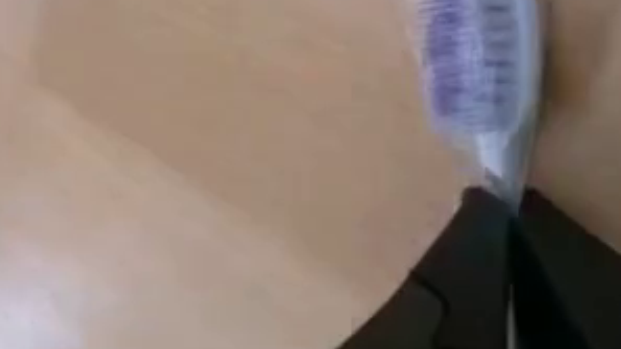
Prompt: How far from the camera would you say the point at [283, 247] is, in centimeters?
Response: approx. 12.5 centimeters

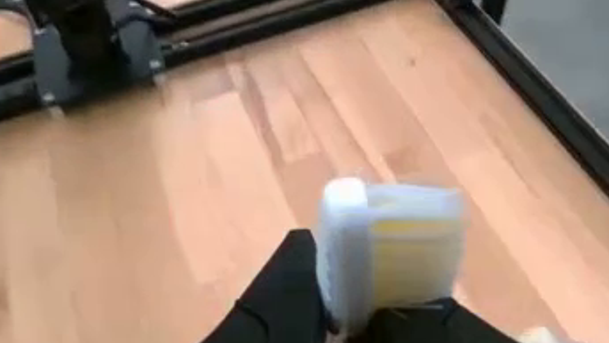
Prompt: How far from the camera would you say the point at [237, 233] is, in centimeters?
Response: approx. 47.0 centimeters

